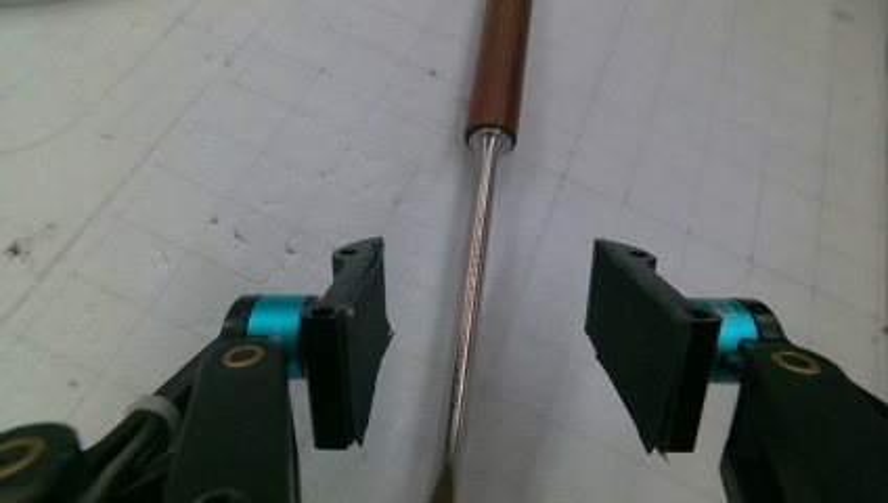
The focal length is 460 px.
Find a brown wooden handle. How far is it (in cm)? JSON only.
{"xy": [495, 107], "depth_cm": 14.4}
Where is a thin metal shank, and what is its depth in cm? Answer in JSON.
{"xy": [489, 141], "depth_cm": 14.5}
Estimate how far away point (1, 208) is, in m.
0.134
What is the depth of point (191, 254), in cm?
13.6
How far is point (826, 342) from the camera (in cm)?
15.1
